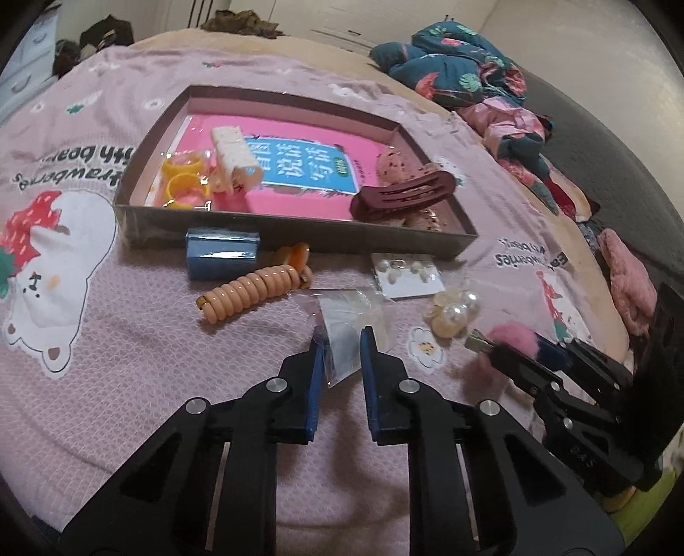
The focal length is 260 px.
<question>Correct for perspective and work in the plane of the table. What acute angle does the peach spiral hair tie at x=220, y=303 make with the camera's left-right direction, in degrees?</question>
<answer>39</answer>
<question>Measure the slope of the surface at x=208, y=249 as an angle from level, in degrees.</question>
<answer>12</answer>
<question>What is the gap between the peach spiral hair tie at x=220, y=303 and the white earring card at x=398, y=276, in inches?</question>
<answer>2.2</answer>
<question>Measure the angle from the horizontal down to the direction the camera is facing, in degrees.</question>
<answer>50</answer>
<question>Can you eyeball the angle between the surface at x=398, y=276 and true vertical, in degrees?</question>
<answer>81</answer>
